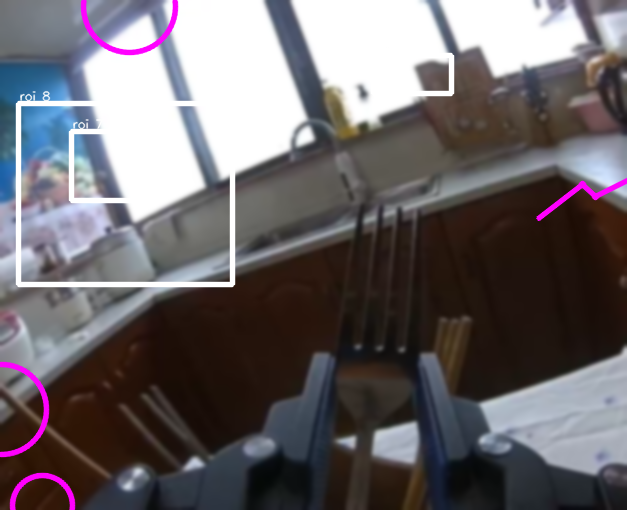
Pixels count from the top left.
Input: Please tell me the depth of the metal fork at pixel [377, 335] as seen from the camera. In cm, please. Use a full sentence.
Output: The depth at the metal fork at pixel [377, 335] is 12.1 centimeters.
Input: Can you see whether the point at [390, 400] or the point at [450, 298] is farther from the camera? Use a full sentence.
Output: Out of the point at [390, 400] and the point at [450, 298], the one further from the camera is the point at [450, 298].
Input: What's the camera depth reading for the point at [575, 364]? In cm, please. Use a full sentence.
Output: From the look of it, the point at [575, 364] is 112.6 centimeters from the camera.
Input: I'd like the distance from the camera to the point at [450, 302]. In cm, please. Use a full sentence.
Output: The point at [450, 302] has a depth from the camera of 118.7 centimeters.
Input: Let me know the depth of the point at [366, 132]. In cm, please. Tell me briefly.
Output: The point at [366, 132] sits 164.1 centimeters from the camera.
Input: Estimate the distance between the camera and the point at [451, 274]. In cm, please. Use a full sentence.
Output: The point at [451, 274] lies at roughly 115.8 centimeters from the camera.
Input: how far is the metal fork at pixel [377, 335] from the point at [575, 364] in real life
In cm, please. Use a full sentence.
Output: Between the point at [575, 364] and the metal fork at pixel [377, 335], the distance is 133.2 centimeters.
